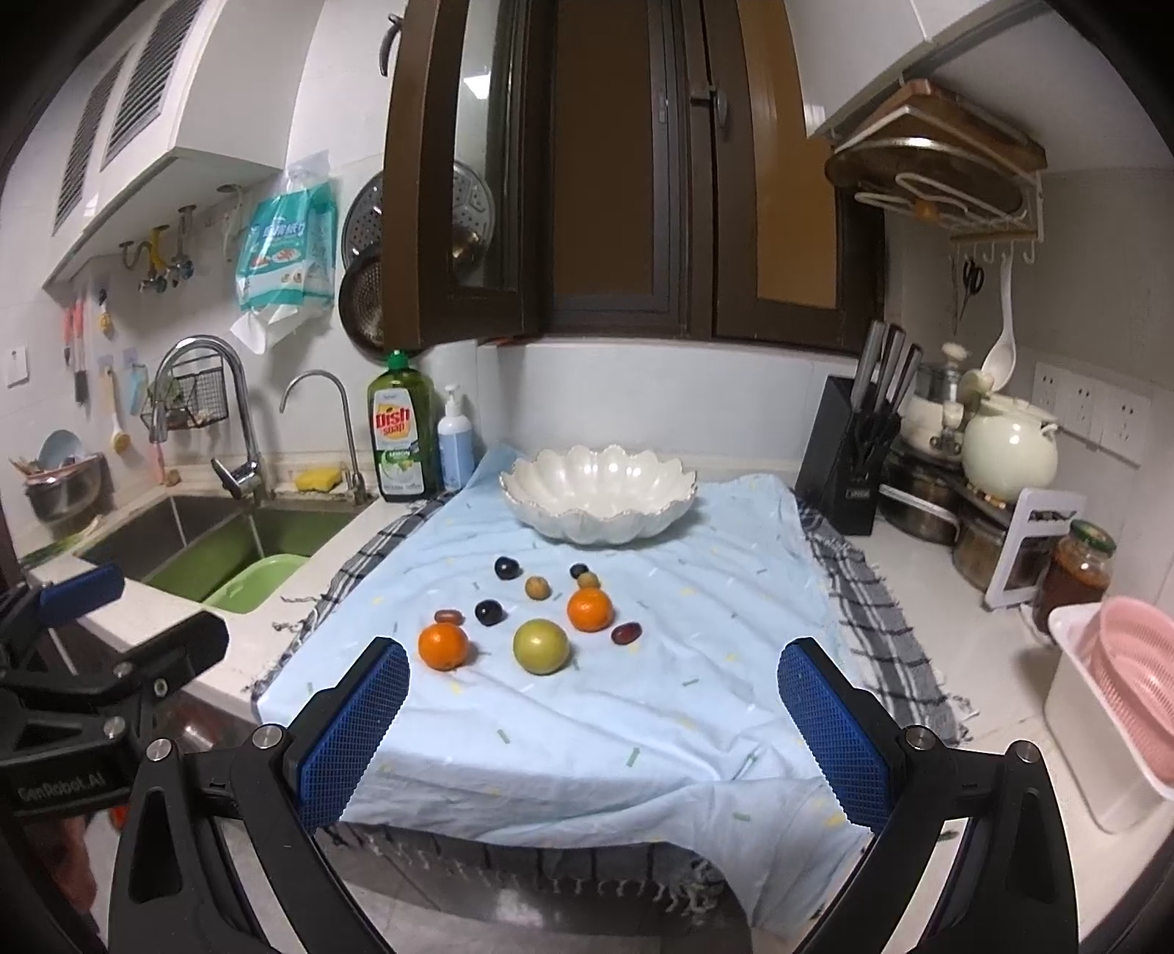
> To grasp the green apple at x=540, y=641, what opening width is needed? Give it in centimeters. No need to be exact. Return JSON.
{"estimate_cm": 5}
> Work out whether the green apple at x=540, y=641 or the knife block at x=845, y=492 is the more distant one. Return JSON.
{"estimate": "knife block"}
